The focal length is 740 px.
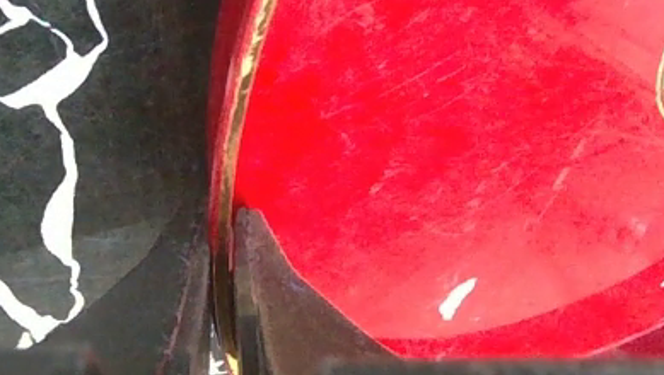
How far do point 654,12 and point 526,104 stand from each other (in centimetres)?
3.3

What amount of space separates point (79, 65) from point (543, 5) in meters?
0.089

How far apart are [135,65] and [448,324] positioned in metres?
0.127

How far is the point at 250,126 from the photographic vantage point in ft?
0.428

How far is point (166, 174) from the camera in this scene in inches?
5.70

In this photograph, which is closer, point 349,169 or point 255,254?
point 255,254

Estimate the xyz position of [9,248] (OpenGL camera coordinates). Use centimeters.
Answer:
(-6.4, -1.2, -14.0)

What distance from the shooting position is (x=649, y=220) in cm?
22.5

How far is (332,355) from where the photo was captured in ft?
0.258

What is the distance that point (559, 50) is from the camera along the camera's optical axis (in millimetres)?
159

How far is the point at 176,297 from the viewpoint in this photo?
0.309 ft

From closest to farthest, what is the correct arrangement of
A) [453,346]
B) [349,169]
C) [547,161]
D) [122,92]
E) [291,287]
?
1. [291,287]
2. [122,92]
3. [349,169]
4. [547,161]
5. [453,346]

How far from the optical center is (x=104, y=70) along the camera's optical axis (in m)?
0.123

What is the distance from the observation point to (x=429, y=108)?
15.1 cm

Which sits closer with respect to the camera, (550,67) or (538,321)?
(550,67)

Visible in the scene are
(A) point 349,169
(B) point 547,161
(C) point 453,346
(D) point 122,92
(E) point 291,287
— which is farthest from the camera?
(C) point 453,346

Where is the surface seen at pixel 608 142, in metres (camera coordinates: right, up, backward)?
(0.067, 0.011, -0.190)

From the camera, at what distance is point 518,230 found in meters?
0.198

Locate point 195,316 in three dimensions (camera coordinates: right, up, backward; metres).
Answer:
(-0.017, -0.016, -0.089)

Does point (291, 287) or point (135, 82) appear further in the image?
point (135, 82)

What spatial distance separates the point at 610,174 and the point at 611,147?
0.010 m

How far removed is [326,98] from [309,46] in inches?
0.51

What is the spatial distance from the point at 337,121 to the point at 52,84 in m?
0.053
